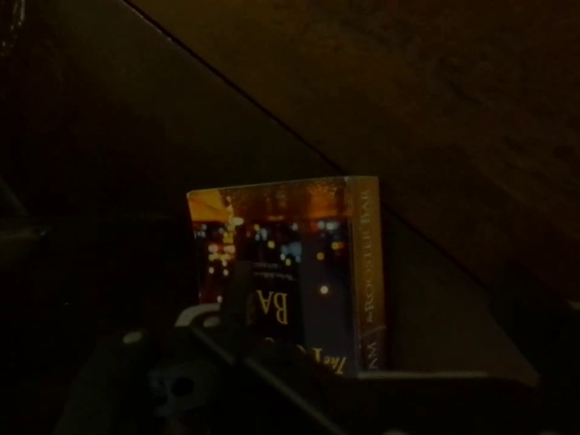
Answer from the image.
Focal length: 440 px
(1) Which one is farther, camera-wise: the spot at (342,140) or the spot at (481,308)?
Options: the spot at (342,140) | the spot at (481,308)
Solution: the spot at (342,140)
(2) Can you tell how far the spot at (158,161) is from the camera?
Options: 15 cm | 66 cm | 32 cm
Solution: 32 cm
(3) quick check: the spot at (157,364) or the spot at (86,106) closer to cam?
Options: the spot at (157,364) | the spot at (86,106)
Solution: the spot at (157,364)
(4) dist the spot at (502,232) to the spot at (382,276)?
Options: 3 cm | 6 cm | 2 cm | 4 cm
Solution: 6 cm
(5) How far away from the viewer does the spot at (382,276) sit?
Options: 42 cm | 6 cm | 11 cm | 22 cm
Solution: 22 cm
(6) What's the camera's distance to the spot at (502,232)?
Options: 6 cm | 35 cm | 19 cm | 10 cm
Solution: 19 cm
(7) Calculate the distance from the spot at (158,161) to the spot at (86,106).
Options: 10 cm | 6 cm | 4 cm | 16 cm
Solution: 10 cm
